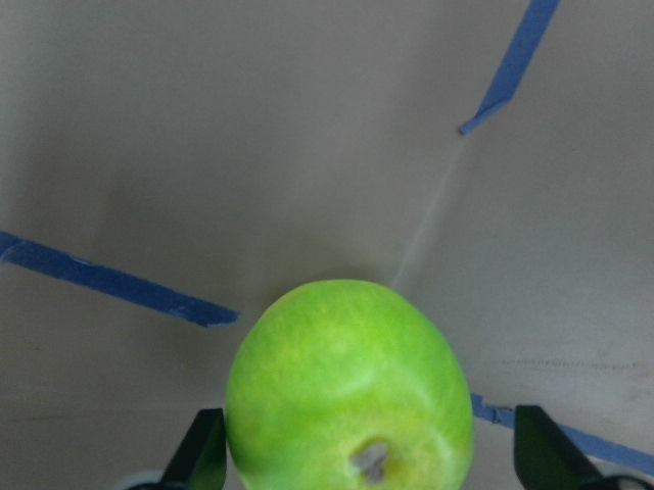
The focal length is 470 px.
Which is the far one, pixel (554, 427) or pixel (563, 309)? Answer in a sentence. Checking pixel (554, 427) against pixel (563, 309), the farther from the camera turns out to be pixel (563, 309).
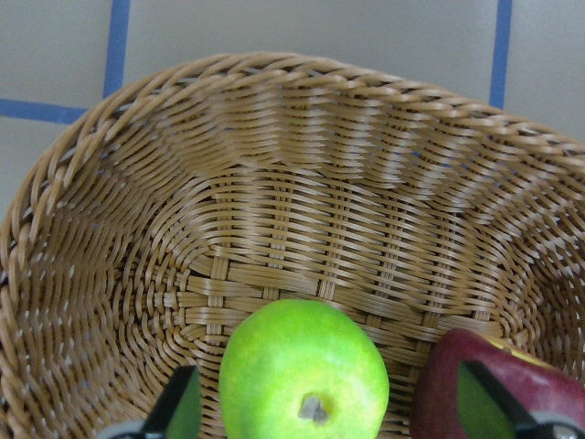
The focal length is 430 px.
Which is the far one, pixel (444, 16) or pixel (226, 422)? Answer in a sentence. Checking pixel (444, 16) against pixel (226, 422), the farther from the camera turns out to be pixel (444, 16).
